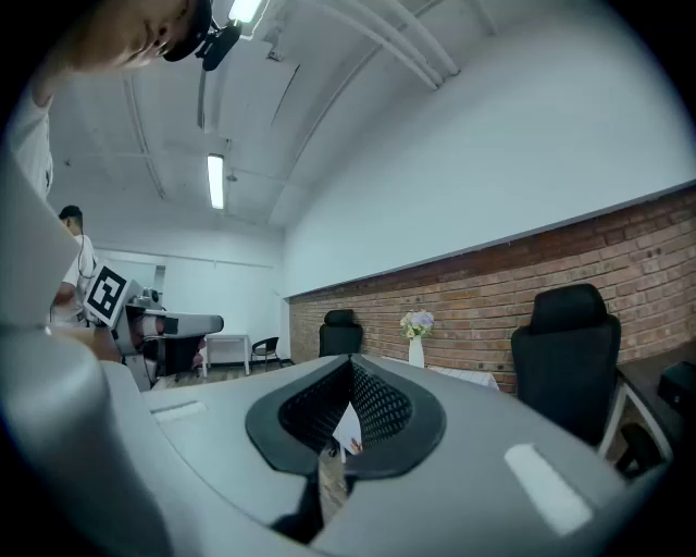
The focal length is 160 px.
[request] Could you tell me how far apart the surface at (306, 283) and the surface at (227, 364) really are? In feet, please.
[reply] Around 8 feet
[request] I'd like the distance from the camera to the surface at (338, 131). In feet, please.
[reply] Around 5 feet
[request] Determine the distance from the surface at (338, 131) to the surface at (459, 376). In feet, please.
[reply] Around 8 feet
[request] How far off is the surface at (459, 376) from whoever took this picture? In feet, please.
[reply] Around 2 feet
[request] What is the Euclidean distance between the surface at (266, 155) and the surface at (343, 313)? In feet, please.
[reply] Around 8 feet
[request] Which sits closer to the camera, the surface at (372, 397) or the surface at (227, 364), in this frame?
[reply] The surface at (372, 397)
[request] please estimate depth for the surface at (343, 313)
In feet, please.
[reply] Around 5 feet
